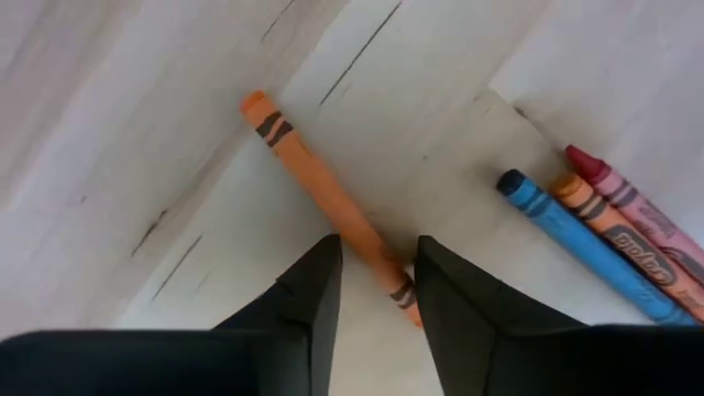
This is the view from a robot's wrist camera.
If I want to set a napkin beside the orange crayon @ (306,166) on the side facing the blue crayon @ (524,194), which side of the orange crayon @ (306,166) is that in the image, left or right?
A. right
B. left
A. right

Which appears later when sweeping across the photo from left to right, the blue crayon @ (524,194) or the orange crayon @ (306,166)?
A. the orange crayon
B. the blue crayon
B. the blue crayon

